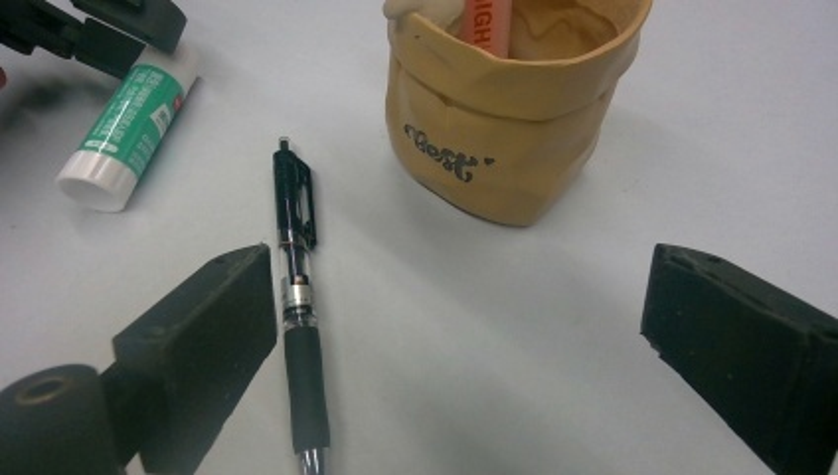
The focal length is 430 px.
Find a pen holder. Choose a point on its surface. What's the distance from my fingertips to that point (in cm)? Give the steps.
Where the fingertips would meet: pixel (452, 261), depth ≈ 11.2 cm
Pen holder: pixel (497, 119), depth ≈ 12.6 cm
Forward = object depth − fingertip depth = 12.6 − 11.2 = 1.4 cm
Right of the fingertips ≈ 1.4 cm
Down from the fingertips ≈ -4.1 cm
Straight-line distance = √(forward² + right² + down²) = √(1.4² + 1.4² + (-4.1)²) = 4.6 cm
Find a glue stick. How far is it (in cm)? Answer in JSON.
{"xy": [103, 171], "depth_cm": 17.7}
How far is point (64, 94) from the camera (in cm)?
24.1
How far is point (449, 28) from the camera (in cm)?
12.4
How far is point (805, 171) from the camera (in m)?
0.175
